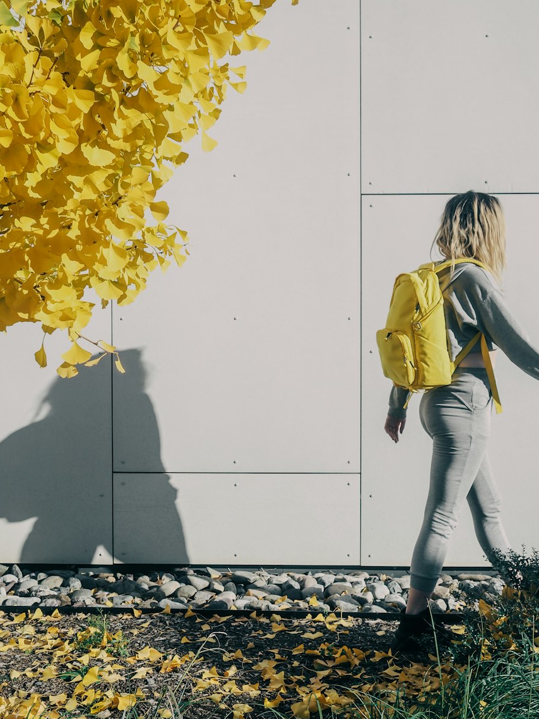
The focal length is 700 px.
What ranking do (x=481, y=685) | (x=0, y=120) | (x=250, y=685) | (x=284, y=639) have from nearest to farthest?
(x=0, y=120)
(x=481, y=685)
(x=250, y=685)
(x=284, y=639)

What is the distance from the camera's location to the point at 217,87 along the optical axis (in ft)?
6.39

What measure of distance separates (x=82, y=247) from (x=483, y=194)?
2.17 meters

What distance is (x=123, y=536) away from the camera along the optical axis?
4414mm

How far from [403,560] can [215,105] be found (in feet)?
10.8

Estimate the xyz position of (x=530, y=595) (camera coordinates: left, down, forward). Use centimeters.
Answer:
(-103, 94, 278)

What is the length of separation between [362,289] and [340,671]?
7.64ft

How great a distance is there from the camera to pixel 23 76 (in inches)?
55.8

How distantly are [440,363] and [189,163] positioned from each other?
7.53ft

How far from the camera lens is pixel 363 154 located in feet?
14.4

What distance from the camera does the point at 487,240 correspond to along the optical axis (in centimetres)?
317

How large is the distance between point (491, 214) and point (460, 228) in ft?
0.49

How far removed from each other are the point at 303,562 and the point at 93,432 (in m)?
1.57

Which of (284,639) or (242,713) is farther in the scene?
(284,639)

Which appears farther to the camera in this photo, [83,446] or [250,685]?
[83,446]

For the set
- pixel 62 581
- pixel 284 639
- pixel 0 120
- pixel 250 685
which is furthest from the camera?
pixel 62 581

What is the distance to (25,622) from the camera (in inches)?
138

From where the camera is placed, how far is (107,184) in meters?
1.62

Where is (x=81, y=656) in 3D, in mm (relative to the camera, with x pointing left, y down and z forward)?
(830, 1311, 3037)

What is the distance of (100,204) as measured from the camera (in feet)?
5.18

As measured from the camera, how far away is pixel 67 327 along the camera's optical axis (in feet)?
5.72

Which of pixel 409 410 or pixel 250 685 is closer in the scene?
pixel 250 685

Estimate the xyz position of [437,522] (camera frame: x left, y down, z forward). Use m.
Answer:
(-0.72, 0.70, 3.02)
